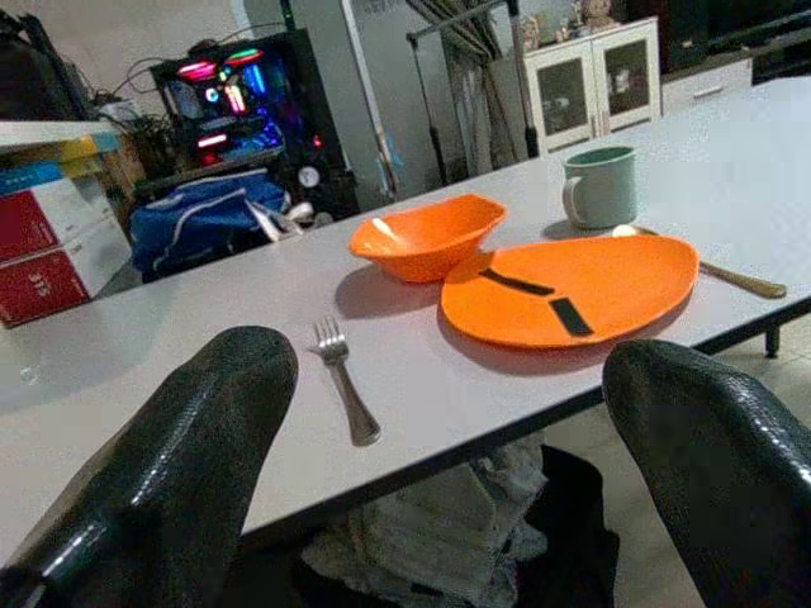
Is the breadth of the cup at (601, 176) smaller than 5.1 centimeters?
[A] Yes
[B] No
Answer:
B
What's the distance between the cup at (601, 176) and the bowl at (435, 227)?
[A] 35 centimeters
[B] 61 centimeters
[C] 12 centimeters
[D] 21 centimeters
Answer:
D
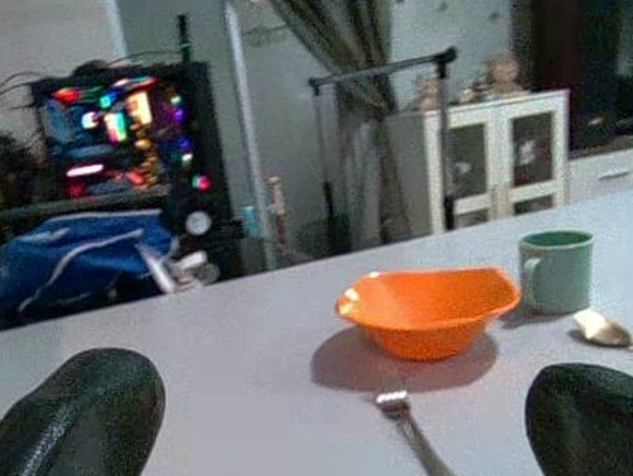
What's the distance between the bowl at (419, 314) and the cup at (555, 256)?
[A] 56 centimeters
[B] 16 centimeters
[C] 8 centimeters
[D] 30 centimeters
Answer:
B
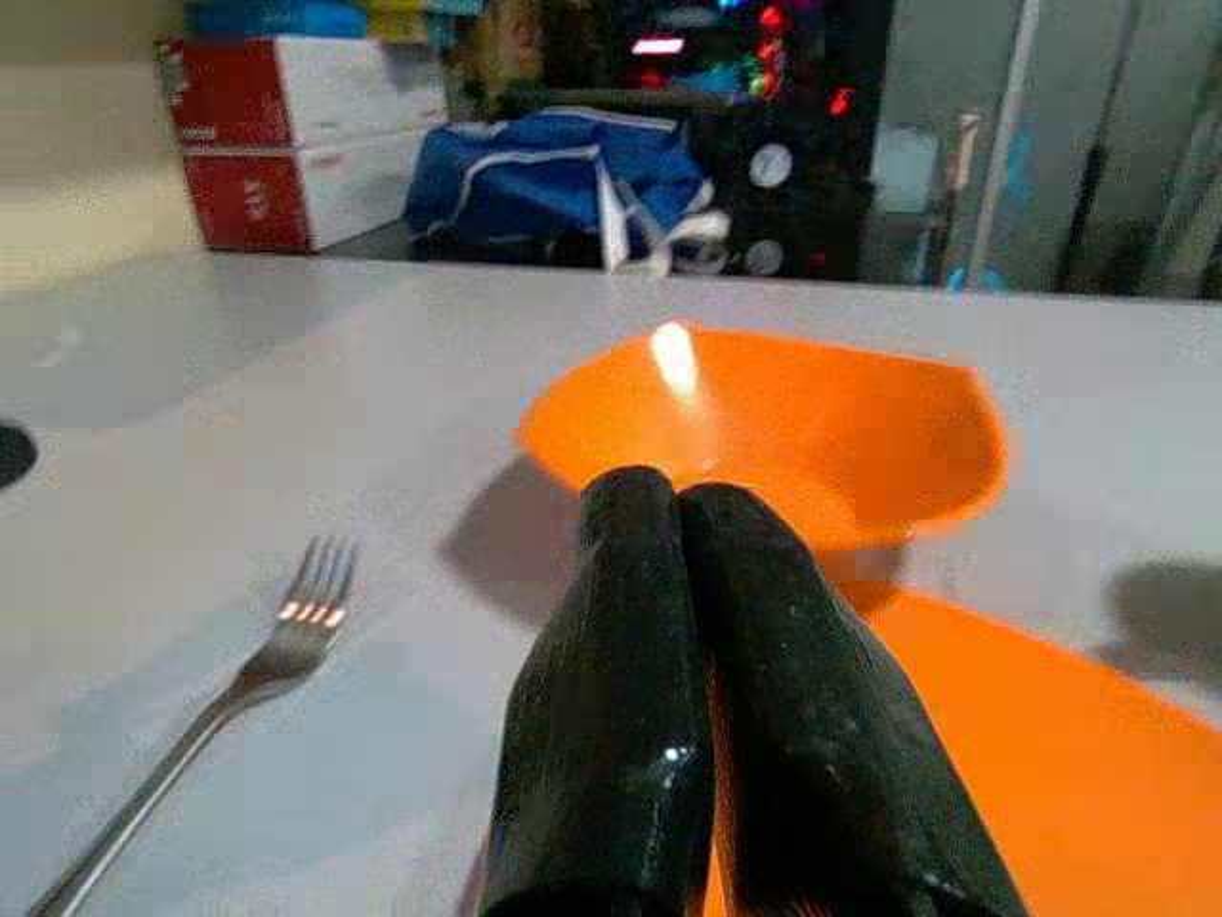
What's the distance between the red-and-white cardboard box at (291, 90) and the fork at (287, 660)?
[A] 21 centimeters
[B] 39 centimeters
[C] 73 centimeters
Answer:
C
